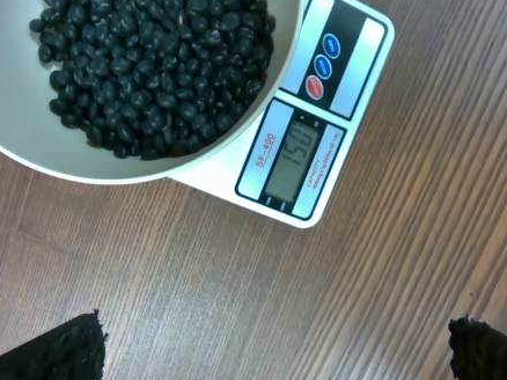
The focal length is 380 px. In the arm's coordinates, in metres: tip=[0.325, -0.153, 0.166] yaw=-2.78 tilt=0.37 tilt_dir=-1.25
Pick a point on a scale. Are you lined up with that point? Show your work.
Scale: at (277, 169)
Where the gripper would land: (281, 228)
Error right in the image ≈ -0.003 m
Error up in the image ≈ 0.042 m
Image right, in the arm's axes = (cos(yaw), sin(yaw)) = (cos(-2.78), sin(-2.78)) = (-0.935, -0.354)
Image up, in the arm's axes = (-sin(yaw), cos(yaw)) = (0.354, -0.935)
Move = error right * image right + error up * image up = -0.003 * (-0.935, -0.354) + 0.042 * (0.354, -0.935) = (0.018, -0.038) m
Goal = tip + move = (0.325, -0.153) + (0.018, -0.038) = (0.343, -0.191) m
Length of the move = sqrt(0.018^2 + (-0.038)^2) = 0.042 m
Lined up (within 0.02 m)? 0.042 >= 0.02, so no
